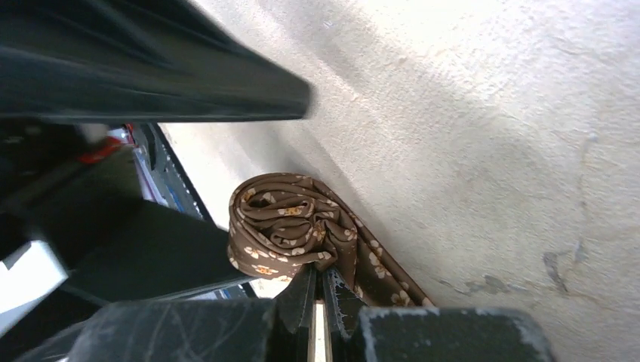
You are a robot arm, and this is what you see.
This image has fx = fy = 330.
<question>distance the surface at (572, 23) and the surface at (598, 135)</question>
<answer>distance from the surface at (572, 23) to the surface at (598, 135) is roughly 2.3 cm</answer>
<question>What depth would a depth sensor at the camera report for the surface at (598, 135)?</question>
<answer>The surface at (598, 135) lies at roughly 6.8 cm from the camera.</answer>
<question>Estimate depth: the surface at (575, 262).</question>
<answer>The distance from the camera to the surface at (575, 262) comes out to 8.0 cm.</answer>
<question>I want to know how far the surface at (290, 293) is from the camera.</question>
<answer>The camera is separated from the surface at (290, 293) by 10.0 cm.</answer>
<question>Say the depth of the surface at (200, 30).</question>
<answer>The depth of the surface at (200, 30) is 9.7 cm.</answer>
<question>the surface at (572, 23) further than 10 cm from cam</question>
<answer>nope</answer>
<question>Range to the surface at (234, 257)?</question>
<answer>In this image, the depth of the surface at (234, 257) is roughly 13.8 cm.</answer>
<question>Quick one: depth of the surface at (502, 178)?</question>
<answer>The depth of the surface at (502, 178) is 8.7 cm.</answer>
